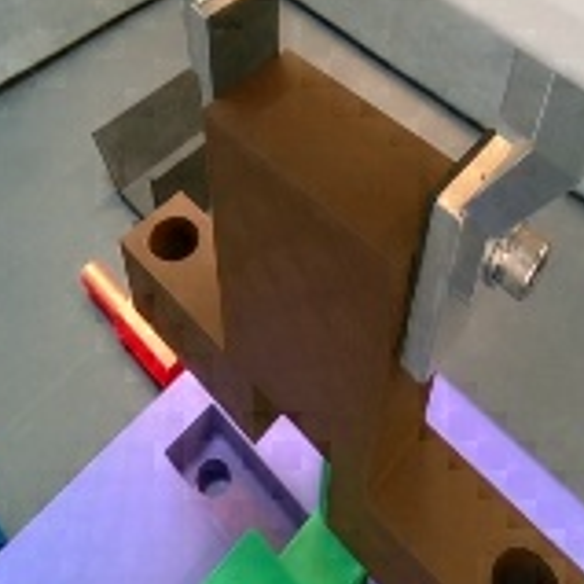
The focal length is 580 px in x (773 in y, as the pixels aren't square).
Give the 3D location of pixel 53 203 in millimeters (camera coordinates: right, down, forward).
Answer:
(-194, -53, 472)

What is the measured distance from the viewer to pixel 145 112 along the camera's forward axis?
48.1 centimetres

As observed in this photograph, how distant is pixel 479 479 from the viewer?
17.8cm

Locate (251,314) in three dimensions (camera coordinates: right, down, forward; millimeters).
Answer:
(-12, 5, 175)

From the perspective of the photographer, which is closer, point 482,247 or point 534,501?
point 482,247

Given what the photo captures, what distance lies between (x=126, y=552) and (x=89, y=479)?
0.123 ft

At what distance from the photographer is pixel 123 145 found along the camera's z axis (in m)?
0.47

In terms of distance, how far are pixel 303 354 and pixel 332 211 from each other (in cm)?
4.3

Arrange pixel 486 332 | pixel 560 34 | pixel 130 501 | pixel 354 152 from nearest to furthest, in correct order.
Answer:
pixel 560 34 < pixel 354 152 < pixel 130 501 < pixel 486 332

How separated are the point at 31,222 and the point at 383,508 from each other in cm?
38.4

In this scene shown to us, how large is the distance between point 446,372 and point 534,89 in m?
0.31

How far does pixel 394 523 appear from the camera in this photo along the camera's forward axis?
0.553 ft

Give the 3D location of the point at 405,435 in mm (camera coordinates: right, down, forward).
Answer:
(35, 33, 174)

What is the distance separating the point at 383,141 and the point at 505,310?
304 mm

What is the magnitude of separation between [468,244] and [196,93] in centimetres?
42.9

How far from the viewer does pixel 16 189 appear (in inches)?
18.96

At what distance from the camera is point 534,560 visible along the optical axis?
0.17m

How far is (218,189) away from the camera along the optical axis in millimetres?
160

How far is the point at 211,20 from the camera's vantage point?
0.14 m

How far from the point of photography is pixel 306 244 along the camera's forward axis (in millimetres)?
140

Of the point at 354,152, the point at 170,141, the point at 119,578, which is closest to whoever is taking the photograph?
the point at 354,152

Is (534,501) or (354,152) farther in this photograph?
(534,501)

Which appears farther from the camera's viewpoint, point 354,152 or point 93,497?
point 93,497
